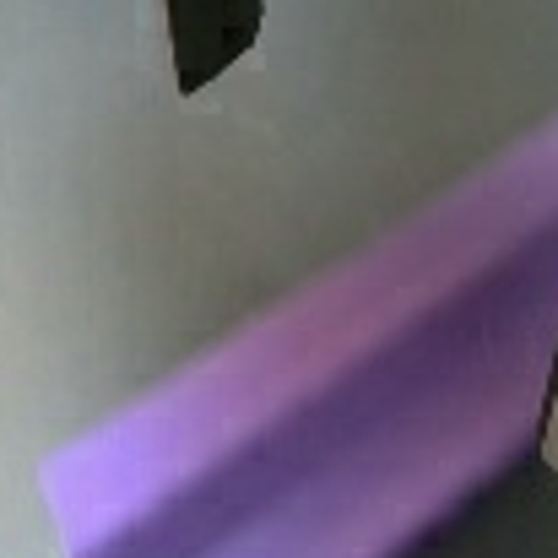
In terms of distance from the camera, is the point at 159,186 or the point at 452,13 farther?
the point at 452,13

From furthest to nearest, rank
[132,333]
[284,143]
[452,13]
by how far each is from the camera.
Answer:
[452,13] > [284,143] > [132,333]

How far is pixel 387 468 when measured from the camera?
5.68 inches

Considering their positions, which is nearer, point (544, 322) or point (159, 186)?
point (544, 322)

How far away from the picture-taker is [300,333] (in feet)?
0.513

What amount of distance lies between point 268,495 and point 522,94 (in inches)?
4.88

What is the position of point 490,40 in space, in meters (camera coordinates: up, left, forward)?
(0.049, -0.058, 0.233)

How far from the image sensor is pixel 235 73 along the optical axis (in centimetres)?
23.0

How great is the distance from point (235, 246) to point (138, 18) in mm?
66

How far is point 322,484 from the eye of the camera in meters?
0.143

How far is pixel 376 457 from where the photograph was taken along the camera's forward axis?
0.145 m

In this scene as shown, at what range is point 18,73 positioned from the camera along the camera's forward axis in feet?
0.759

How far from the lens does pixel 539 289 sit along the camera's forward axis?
0.523ft

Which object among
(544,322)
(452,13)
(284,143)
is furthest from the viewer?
(452,13)

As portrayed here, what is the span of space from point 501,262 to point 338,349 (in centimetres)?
3.6

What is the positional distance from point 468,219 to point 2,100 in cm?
12.6

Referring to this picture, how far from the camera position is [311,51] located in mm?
232

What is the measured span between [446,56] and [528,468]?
9.4 centimetres

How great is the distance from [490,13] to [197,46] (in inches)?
4.11

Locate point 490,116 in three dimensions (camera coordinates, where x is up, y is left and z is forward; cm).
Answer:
(3.2, -5.5, 22.0)

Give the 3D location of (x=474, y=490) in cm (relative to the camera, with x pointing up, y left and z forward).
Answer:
(-2.8, -3.5, 14.8)

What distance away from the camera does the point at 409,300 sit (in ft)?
0.516
